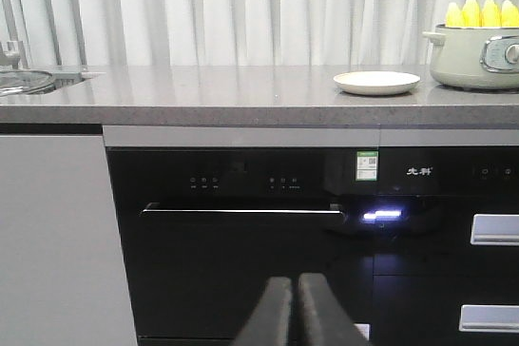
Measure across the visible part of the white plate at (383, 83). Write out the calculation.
Real size ≈ 17.6 cm
Edges: (336, 83), (417, 83)
Size in pixels = 417 - 336 = 81 px
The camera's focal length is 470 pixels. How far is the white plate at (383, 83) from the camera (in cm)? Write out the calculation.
Depth = focal length · real size / size in pixels = 470 · 17.6 / 81 = 102.1 cm
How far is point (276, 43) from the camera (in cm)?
154.5
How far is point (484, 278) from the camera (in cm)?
108.6
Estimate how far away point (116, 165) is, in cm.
102.1
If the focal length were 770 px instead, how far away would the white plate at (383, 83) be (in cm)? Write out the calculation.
Depth = focal length · real size / size in pixels = 770 · 17.6 / 81 = 167.3 cm
